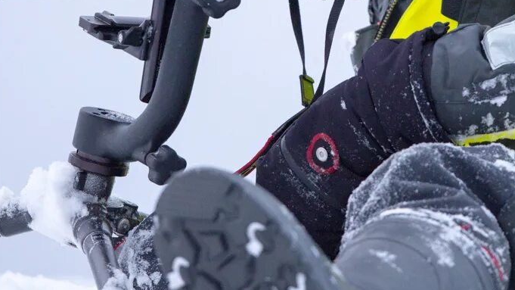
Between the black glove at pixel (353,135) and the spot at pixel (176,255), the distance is 0.36 m.
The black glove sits 1.57 m from the camera.
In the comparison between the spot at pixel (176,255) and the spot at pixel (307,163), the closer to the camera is the spot at pixel (176,255).
